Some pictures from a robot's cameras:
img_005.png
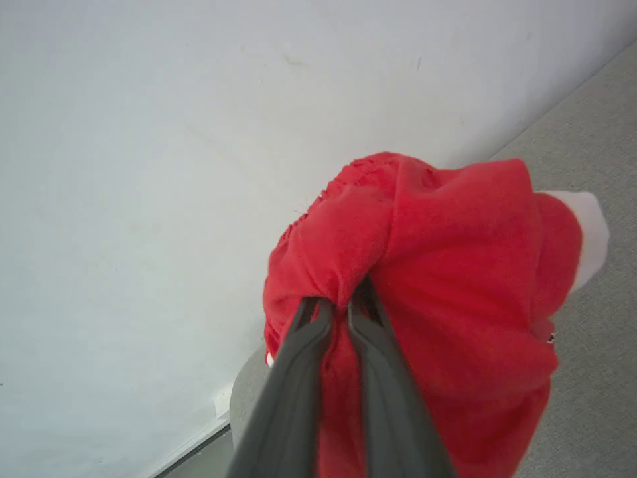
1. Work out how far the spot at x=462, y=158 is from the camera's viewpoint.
The depth is 49.2 cm.
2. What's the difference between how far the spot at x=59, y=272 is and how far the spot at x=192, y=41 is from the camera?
Approximately 16.6 cm.
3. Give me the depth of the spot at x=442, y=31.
About 33.8 cm.
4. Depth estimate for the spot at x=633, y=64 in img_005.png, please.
35.5 cm, roughly.
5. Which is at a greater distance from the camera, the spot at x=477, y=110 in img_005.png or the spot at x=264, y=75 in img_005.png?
The spot at x=477, y=110 in img_005.png, by depth.
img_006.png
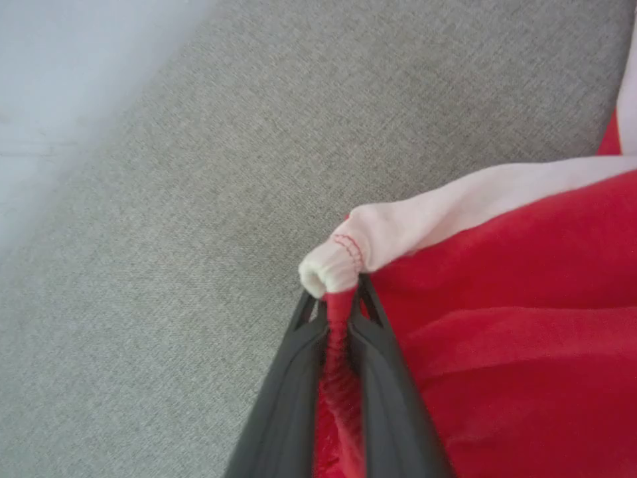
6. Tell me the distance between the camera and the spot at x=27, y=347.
22.1 cm, roughly.
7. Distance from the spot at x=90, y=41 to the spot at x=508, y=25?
I get 30.7 cm.
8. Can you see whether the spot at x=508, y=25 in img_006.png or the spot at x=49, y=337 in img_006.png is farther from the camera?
It's the spot at x=49, y=337 in img_006.png.
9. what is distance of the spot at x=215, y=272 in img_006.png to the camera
Estimated at 17.7 cm.
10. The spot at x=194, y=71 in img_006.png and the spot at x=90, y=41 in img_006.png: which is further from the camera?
The spot at x=90, y=41 in img_006.png sits farther back.
